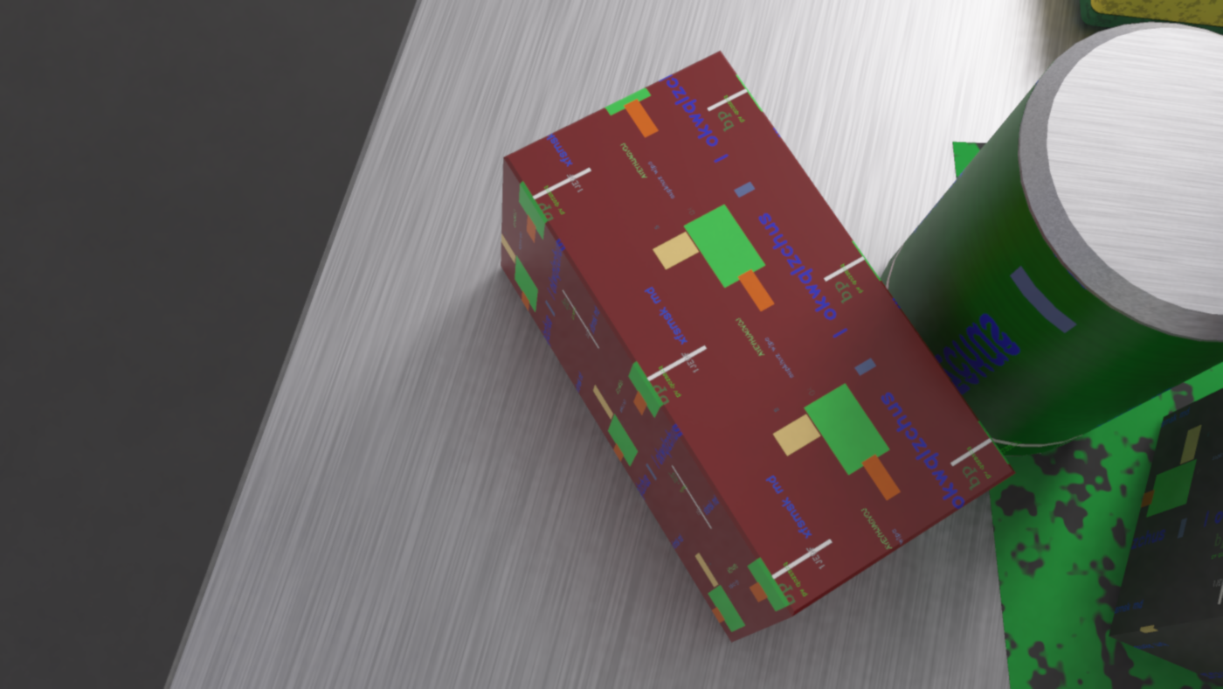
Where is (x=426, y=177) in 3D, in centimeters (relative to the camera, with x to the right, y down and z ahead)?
(-5.4, -4.9, 35.0)

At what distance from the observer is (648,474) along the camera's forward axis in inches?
12.01

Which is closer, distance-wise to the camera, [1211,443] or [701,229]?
[701,229]

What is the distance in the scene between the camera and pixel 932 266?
0.973 ft

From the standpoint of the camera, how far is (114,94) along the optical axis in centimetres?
119.3

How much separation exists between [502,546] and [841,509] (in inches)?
3.95

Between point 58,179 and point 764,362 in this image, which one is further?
point 58,179

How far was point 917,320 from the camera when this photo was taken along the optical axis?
309 millimetres

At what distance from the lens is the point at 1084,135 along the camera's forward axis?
0.809 feet

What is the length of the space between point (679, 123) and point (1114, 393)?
0.391 ft

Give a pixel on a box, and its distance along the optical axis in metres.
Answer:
(735, 345), 0.269 metres

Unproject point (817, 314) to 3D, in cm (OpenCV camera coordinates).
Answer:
(4.7, -0.7, 27.3)

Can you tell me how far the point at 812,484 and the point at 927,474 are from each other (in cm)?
2.6

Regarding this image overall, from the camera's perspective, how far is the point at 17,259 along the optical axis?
1.130 m

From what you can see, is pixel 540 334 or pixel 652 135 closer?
pixel 652 135

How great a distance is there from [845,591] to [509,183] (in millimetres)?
142

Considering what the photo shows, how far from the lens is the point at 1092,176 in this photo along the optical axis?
244 mm

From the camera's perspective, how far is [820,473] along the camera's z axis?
0.261m
